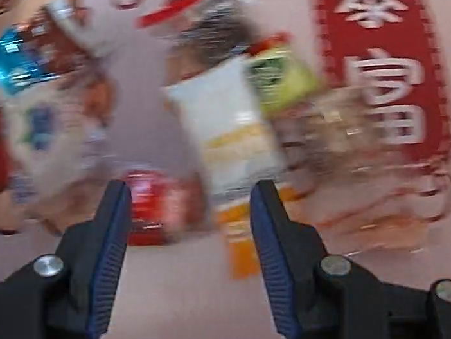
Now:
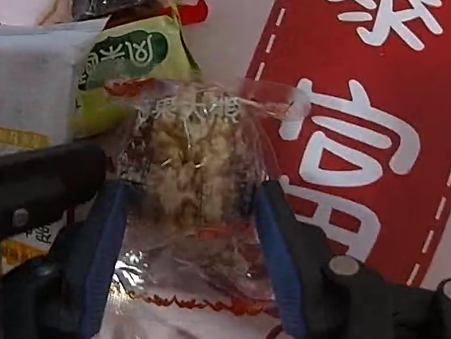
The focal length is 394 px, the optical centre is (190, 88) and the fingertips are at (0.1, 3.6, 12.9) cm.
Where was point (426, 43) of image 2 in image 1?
[401, 16]
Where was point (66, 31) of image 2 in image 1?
[221, 71]
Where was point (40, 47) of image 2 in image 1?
[216, 84]
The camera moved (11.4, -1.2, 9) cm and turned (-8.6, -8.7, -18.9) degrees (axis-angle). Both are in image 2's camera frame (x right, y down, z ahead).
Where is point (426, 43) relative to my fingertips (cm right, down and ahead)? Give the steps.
In image 1: (401, 16)
Lens distortion: too large to triangulate
Estimated depth ≈ 14.4 cm
Right of the camera ≈ 10.0 cm
Down from the camera ≈ -1.9 cm
Offset = (right, down, depth) − fingertips = (10.0, -1.9, 14.4) − (0.1, 3.6, 12.9) = (9.9, -5.5, 1.5) cm
Would closing now pinch that exact spot? no
